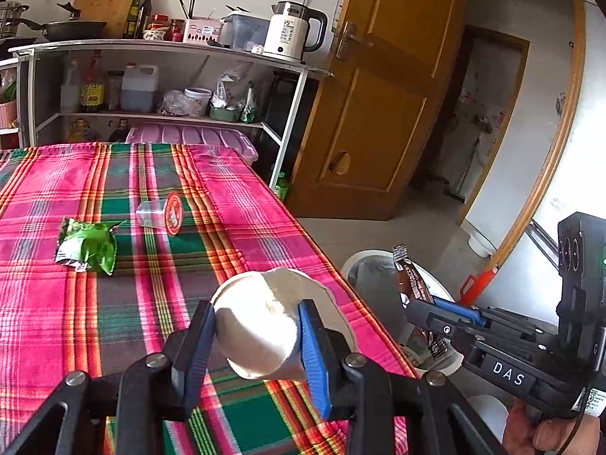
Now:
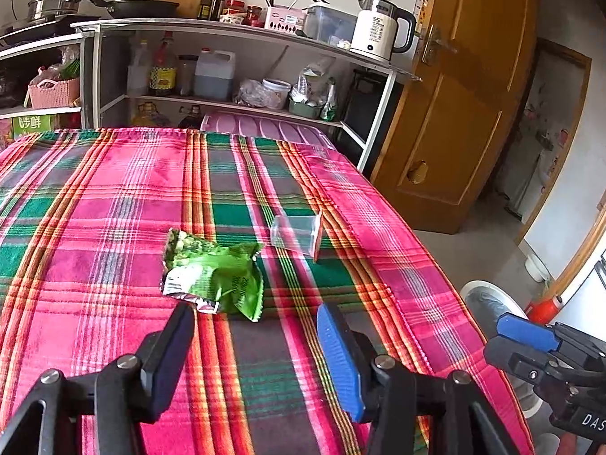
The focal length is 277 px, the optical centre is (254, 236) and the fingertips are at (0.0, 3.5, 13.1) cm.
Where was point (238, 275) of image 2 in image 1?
[100, 242]
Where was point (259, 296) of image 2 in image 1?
[114, 256]
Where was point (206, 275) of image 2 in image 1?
[79, 244]
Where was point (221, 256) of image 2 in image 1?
[89, 230]
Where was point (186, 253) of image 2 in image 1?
[72, 233]
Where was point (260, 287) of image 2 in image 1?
[115, 250]
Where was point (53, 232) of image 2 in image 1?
out of view
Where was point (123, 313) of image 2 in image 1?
[29, 276]
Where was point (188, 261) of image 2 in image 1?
[70, 237]
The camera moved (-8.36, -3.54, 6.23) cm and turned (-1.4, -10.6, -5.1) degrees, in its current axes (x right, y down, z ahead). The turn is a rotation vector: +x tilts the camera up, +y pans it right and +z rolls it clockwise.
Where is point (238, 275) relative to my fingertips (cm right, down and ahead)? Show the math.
In image 1: (100, 242)
Lens distortion: too large to triangulate
Depth by eye: about 17.8 cm
Right of the camera = (x - centre x) * depth / focal length = (238 - 254) * 17.8 / 277 = -1.0 cm
Down from the camera = (y - centre y) * depth / focal length = (275 - 236) * 17.8 / 277 = 2.5 cm
Offset = (right, down, depth) - fingertips = (-1.0, 2.5, 17.8) - (0.0, 3.5, 13.1) = (-1.0, -1.0, 4.7) cm
Between the fingers? no
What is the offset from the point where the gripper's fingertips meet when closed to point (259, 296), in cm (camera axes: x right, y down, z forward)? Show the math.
In image 1: (114, 256)
Lens distortion: too large to triangulate
Depth by eye: about 17.5 cm
Right of the camera = (x - centre x) * depth / focal length = (259 - 254) * 17.5 / 277 = 0.3 cm
Down from the camera = (y - centre y) * depth / focal length = (296 - 236) * 17.5 / 277 = 3.8 cm
Offset = (right, down, depth) - fingertips = (0.3, 3.8, 17.5) - (0.0, 3.5, 13.1) = (0.3, 0.3, 4.4) cm
Between the fingers? no
